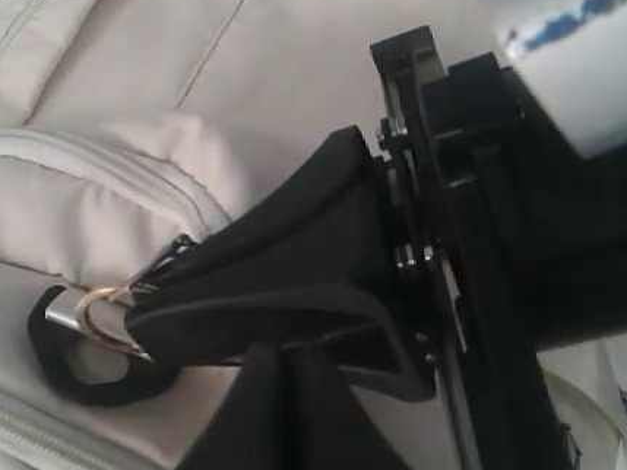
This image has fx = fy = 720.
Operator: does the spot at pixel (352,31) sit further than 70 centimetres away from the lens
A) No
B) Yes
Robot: A
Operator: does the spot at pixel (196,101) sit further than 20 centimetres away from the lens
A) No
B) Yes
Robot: B
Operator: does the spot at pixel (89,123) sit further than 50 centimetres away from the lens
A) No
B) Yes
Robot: A
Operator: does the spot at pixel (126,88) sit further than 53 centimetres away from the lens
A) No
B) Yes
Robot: A
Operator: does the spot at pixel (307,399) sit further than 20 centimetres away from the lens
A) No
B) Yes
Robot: A
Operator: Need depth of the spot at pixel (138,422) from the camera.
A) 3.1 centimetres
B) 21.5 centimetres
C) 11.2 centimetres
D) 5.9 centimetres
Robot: B
